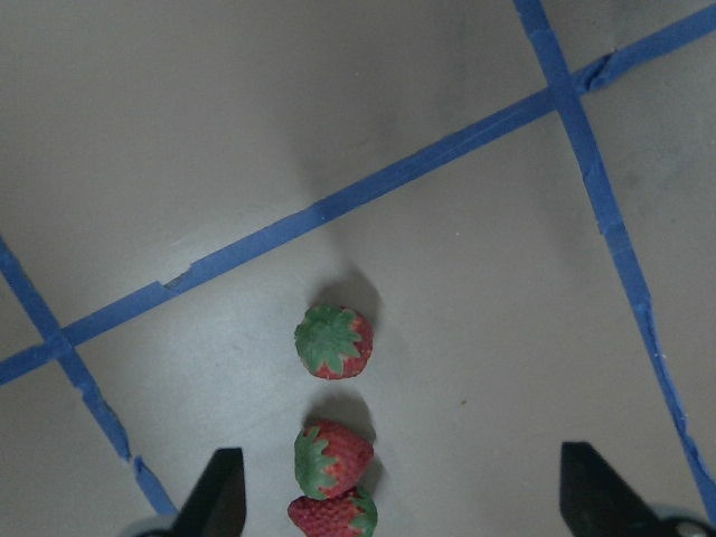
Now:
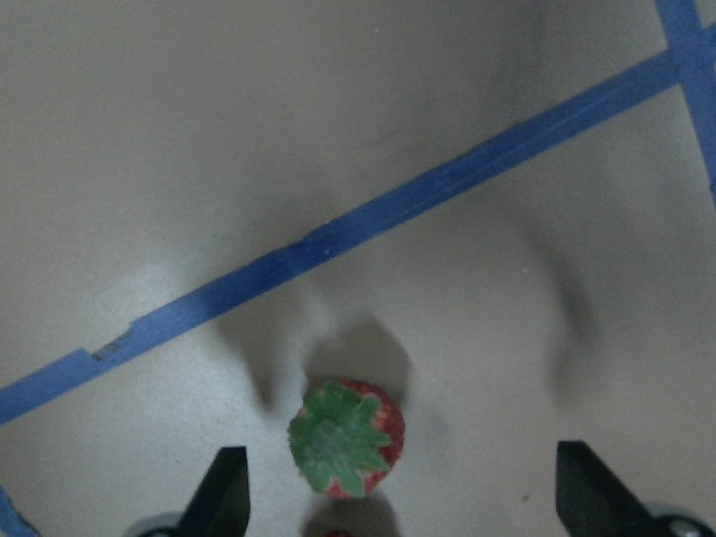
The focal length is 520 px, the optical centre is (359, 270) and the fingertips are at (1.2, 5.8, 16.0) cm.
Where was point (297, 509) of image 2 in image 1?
[299, 405]
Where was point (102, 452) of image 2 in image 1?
[166, 355]
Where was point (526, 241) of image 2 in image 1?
[457, 214]
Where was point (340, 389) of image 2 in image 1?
[329, 306]
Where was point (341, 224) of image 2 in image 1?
[333, 199]
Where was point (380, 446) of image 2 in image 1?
[354, 341]
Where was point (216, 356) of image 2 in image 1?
[248, 288]
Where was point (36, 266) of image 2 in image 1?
[131, 223]
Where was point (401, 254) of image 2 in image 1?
[372, 221]
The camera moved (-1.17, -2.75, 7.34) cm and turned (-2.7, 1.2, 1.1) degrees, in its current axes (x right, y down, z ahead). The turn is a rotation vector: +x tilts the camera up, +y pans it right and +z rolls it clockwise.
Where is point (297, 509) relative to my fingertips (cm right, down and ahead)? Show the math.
Same point in image 1: (299, 405)
Lens distortion: small
Without the rotation = (299, 405) rotated by (2.7, -1.2, -1.1) degrees = (291, 381)
Parallax in y = 381 - 509 = -128 px
Pixels from centre = 381 - 270 = 111 px
Depth = (focal length * move down - pixels from centre * move ahead) / parallax = (520 * (-2.75) - 111 * 7.34) / (-128) = (-1430 - 814.74) / (-128) = -2244.74 / (-128) = 17.5 cm
Right of the camera = (x - centre x) * depth / focal length = (297 - 359) * 17.5 / 520 = -2.1 cm
Down from the camera = (y - centre y) * depth / focal length = (509 - 270) * 17.5 / 520 = 8.0 cm
From the fingertips = (right, down, depth) - fingertips = (-2.1, 8.0, 17.5) - (1.2, 5.8, 16.0) = (-3.3, 2.2, 1.5) cm
Between the fingers? no
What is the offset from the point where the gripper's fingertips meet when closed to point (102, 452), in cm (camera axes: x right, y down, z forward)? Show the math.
Same point in image 1: (166, 355)
Lens distortion: small
Without the rotation = (166, 355) rotated by (2.7, -1.2, -1.1) degrees = (156, 334)
Parallax in y = 334 - 452 = -118 px
Pixels from centre = 334 - 270 = 64 px
Depth = (focal length * move down - pixels from centre * move ahead) / parallax = (520 * (-2.75) - 64 * 7.34) / (-118) = (-1430 - 469.76) / (-118) = -1899.76 / (-118) = 16.1 cm
Right of the camera = (x - centre x) * depth / focal length = (102 - 359) * 16.1 / 520 = -8.0 cm
Down from the camera = (y - centre y) * depth / focal length = (452 - 270) * 16.1 / 520 = 5.6 cm
From the fingertips = (right, down, depth) - fingertips = (-8.0, 5.6, 16.1) - (1.2, 5.8, 16.0) = (-9.2, -0.2, 0.1) cm
Between the fingers? no
